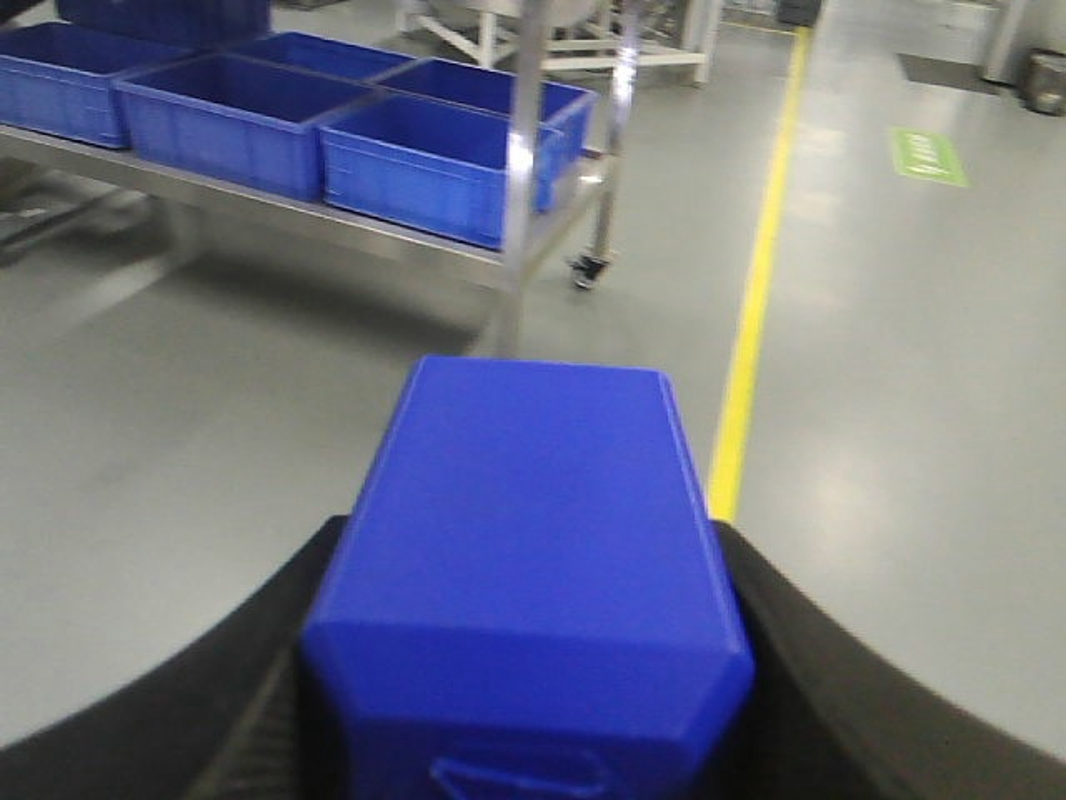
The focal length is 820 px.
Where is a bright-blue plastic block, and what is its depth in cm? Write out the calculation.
Position in the image: (532, 532)
Edges: (325, 578), (728, 578)
Size in pixels = 728 - 325 = 403 px
Physical size ~ 4.5 cm
Depth = focal length * physical size / size in pixels = 820 * 4.5 / 403 = 9.2 cm
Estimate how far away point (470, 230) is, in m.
1.590
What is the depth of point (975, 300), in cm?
251.5
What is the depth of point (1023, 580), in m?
1.552
